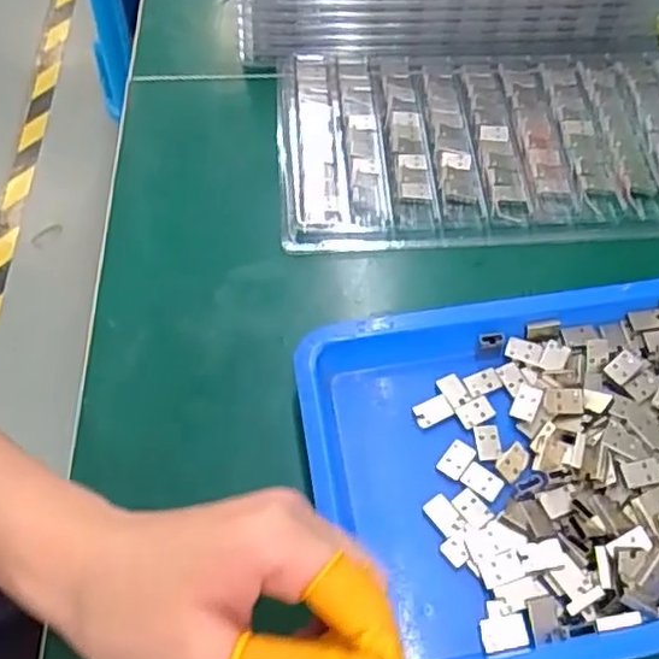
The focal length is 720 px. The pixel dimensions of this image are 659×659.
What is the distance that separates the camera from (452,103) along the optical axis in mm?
473

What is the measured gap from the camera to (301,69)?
496mm

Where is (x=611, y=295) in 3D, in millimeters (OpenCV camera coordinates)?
(148, -18, 368)

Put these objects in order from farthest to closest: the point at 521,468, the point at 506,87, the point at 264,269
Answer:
1. the point at 506,87
2. the point at 264,269
3. the point at 521,468

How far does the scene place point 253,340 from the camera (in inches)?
15.18

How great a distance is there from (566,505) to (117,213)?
29.8 cm

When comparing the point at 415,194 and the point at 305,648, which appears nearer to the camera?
the point at 305,648

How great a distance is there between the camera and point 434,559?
0.316 meters

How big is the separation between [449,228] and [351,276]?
6.7 cm

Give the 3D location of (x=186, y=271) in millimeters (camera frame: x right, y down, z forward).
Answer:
(-79, -32, 408)

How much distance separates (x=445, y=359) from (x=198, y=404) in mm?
128

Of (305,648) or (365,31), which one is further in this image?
(365,31)

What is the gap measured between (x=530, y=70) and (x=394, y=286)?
0.206 m

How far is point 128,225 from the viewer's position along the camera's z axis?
1.411 ft

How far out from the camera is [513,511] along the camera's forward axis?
32.1 centimetres

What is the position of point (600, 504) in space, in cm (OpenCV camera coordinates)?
(12.1, 7.8, 31.4)

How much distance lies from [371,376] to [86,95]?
150.5 centimetres

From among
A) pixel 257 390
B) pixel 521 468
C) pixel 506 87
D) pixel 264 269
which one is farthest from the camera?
pixel 506 87

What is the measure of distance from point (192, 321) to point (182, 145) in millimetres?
141

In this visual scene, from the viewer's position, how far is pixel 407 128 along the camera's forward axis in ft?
1.500

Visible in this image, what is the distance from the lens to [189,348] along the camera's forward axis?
1.250 ft

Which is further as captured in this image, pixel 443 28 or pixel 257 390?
pixel 443 28

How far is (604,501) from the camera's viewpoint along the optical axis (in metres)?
0.314
